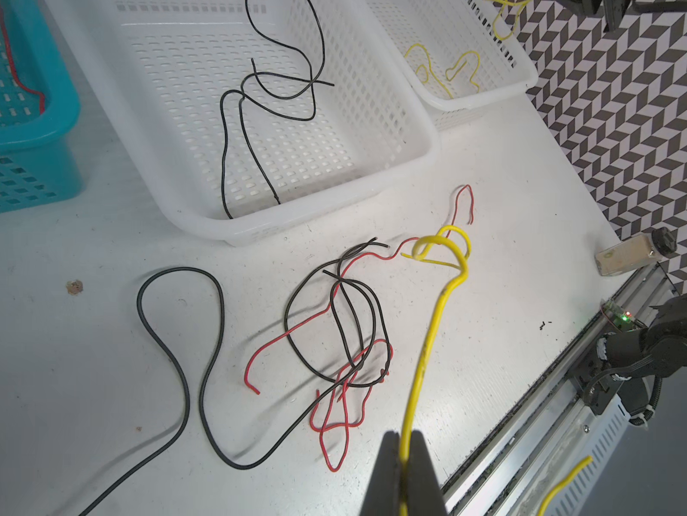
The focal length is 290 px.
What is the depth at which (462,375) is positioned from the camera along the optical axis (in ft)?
1.116

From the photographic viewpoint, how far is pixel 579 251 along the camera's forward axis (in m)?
0.486

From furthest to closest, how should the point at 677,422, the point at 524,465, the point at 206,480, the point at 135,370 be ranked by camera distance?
the point at 677,422
the point at 524,465
the point at 135,370
the point at 206,480

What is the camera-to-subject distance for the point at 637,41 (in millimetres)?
465

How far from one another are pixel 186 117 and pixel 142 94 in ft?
0.132

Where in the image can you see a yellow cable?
(432, 321)

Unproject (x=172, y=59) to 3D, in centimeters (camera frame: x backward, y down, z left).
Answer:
(-40.9, -22.1, 19.9)

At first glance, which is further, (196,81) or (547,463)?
(196,81)

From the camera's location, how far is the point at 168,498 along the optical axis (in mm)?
238

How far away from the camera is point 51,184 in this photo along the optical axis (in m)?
0.286

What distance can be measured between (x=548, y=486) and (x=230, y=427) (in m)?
0.369

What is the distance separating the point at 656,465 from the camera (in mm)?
334

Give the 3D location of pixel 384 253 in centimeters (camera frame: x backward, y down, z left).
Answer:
(-38.4, -0.5, -5.9)

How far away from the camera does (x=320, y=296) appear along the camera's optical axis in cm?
33.9

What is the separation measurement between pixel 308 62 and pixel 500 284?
1.334ft

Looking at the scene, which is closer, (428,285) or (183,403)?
(183,403)

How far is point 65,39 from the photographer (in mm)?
255

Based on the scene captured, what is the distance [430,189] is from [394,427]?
1.072 feet

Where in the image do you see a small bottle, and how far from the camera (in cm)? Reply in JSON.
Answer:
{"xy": [630, 255], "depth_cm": 40.5}
